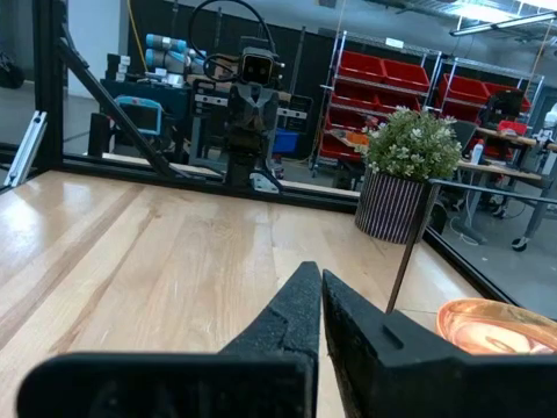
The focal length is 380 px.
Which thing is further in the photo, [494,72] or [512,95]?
[494,72]

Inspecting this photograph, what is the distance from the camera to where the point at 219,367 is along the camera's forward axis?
3.5cm

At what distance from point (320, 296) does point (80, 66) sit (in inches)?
28.51

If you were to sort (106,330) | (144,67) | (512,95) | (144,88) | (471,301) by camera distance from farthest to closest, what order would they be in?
(512,95)
(144,67)
(144,88)
(471,301)
(106,330)

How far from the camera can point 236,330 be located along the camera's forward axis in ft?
1.210

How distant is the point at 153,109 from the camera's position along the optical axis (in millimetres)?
2673

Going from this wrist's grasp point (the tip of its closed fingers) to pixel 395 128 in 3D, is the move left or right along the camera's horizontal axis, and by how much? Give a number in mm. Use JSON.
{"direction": "right", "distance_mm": 187}

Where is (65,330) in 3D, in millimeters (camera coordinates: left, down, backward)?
(188, 107, -327)

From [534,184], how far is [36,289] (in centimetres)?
394.7

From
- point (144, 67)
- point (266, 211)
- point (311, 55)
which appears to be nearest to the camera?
point (266, 211)

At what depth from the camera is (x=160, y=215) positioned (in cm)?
60.2

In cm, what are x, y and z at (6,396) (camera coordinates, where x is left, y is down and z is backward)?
(18.9, 13.0, -25.7)

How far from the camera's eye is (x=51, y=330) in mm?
324

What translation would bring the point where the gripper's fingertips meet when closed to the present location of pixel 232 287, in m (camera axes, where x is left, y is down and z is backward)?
(0.064, 0.073, -0.334)

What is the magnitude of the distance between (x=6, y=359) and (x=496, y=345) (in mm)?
406

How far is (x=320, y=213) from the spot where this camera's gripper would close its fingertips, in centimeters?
65.7

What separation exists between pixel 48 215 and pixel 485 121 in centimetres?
445.9

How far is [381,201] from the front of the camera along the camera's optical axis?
0.657 m

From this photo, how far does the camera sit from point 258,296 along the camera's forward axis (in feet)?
1.425

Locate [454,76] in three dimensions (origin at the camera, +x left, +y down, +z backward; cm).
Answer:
(-208.6, -157.8, -445.5)

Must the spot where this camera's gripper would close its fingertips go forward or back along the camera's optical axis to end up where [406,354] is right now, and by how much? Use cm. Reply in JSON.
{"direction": "back", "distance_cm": 5.2}

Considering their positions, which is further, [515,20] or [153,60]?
[515,20]

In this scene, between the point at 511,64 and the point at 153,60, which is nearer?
the point at 153,60

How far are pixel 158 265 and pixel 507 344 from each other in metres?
0.378

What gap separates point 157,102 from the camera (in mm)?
2752

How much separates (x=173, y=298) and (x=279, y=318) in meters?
0.356

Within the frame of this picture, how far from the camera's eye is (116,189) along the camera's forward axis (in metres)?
0.675
